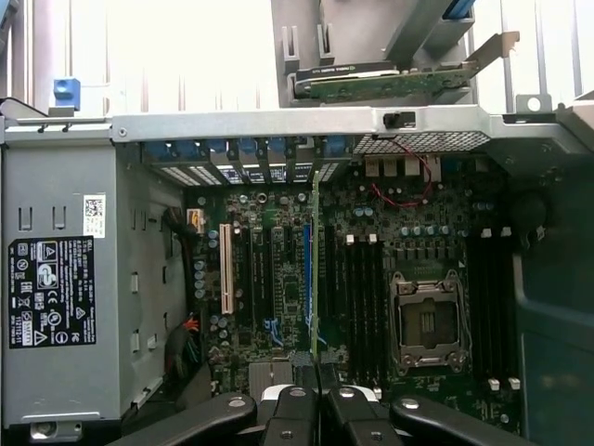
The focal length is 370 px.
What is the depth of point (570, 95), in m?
0.404
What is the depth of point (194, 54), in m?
0.391
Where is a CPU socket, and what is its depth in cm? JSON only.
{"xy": [428, 310], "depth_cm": 36.2}
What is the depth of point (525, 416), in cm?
35.6
